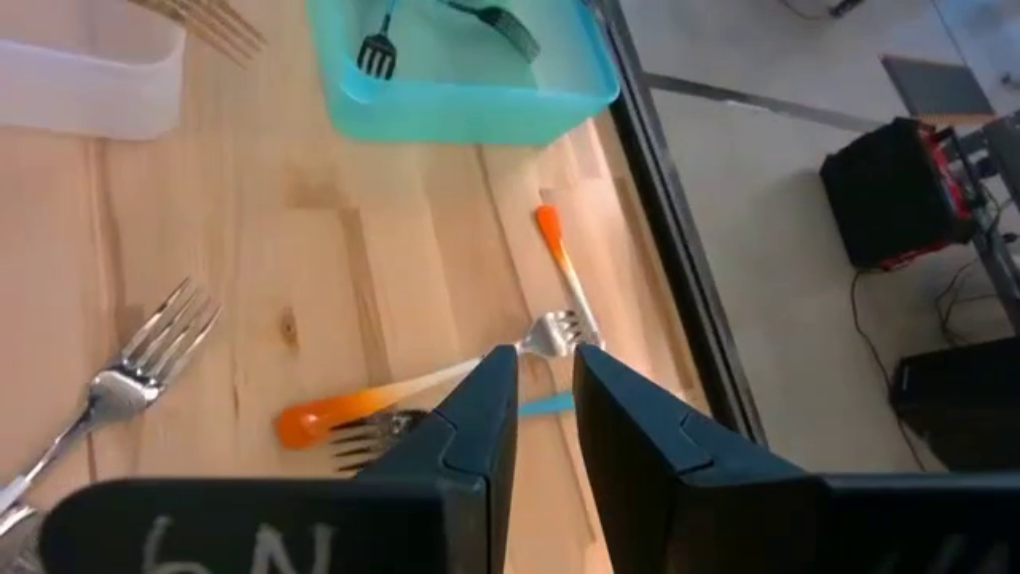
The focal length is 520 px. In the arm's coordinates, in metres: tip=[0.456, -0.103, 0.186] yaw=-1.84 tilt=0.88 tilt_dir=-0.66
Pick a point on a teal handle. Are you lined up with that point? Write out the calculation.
Teal handle: at (558, 404)
Where the gripper would land if lowered straight down: (373, 460)
Offset right in the picture: about 0.108 m
Offset up in the picture: about 0.037 m
Picture right, in the arm's axes = (cos(yaw), sin(yaw)) = (cos(-1.84), sin(-1.84)) = (-0.266, -0.964)
Picture up, in the arm's axes = (-sin(yaw), cos(yaw)) = (0.964, -0.266)
Move = offset right * picture right + offset up * picture up = 0.108 * (-0.266, -0.964) + 0.037 * (0.964, -0.266) = (0.007, -0.114) m
Goal = tip + move = (0.456, -0.103) + (0.007, -0.114) = (0.463, -0.217) m
Length of the move = sqrt(0.007^2 + (-0.114)^2) = 0.114 m
Lined up (within 0.02 m)? 0.114 >= 0.02, so no
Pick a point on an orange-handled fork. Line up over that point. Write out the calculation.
Orange-handled fork: at (306, 421)
Where the gripper would land if lowered straight down: (373, 460)
Offset right in the picture: about -0.035 m
Offset up in the picture: about 0.014 m
Picture right, in the arm's axes = (cos(yaw), sin(yaw)) = (cos(-1.84), sin(-1.84)) = (-0.266, -0.964)
Picture up, in the arm's axes = (-sin(yaw), cos(yaw)) = (0.964, -0.266)
Move = offset right * picture right + offset up * picture up = -0.035 * (-0.266, -0.964) + 0.014 * (0.964, -0.266) = (0.023, 0.030) m
Goal = tip + move = (0.456, -0.103) + (0.023, 0.030) = (0.479, -0.073) m
Length of the move = sqrt(0.023^2 + 0.030^2) = 0.038 m
Lined up before the move (within 0.02 m)? 0.038 >= 0.02, so no
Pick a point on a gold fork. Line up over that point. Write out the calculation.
Gold fork: at (217, 34)
Where the gripper would land if lowered straight down: (373, 460)
Offset right in the picture: about -0.119 m
Offset up in the picture: about 0.228 m
Picture right, in the arm's axes = (cos(yaw), sin(yaw)) = (cos(-1.84), sin(-1.84)) = (-0.266, -0.964)
Picture up, in the arm's axes = (-sin(yaw), cos(yaw)) = (0.964, -0.266)
Move = offset right * picture right + offset up * picture up = -0.119 * (-0.266, -0.964) + 0.228 * (0.964, -0.266) = (0.251, 0.054) m
Goal = tip + move = (0.456, -0.103) + (0.251, 0.054) = (0.707, -0.049) m
Length of the move = sqrt(0.251^2 + 0.054^2) = 0.257 m
Lined up before the move (within 0.02 m)? 0.257 >= 0.02, so no
